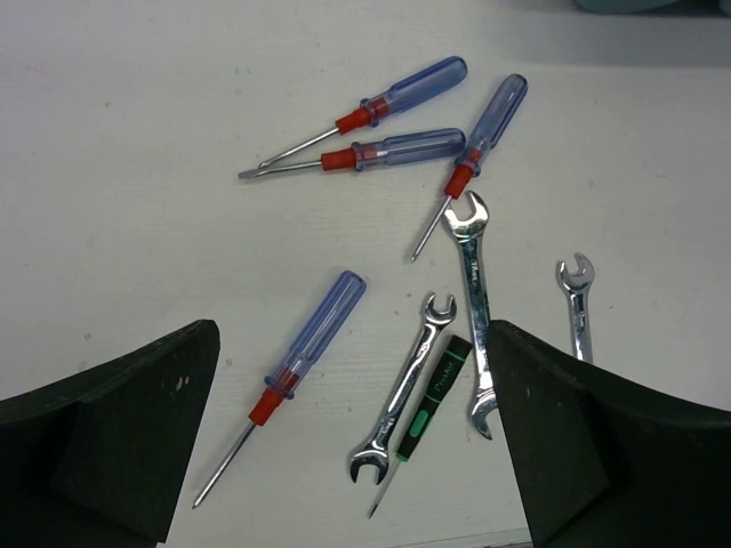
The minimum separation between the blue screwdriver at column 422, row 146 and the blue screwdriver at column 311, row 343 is 67 mm.
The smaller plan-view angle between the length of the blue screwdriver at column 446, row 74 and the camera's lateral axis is 30°.
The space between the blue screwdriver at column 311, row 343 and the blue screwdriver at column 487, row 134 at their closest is 37 mm.
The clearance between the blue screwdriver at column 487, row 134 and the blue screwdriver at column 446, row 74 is 25 mm.
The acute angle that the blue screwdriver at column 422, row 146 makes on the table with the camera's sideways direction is 12°.
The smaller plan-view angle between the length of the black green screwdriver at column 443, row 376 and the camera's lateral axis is 62°.
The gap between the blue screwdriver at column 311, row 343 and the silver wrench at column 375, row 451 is 45 mm.
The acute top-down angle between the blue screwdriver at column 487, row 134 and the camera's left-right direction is 58°.
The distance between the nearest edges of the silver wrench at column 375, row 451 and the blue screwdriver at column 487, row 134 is 27 mm.
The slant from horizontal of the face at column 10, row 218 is 0°.
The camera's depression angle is 81°.
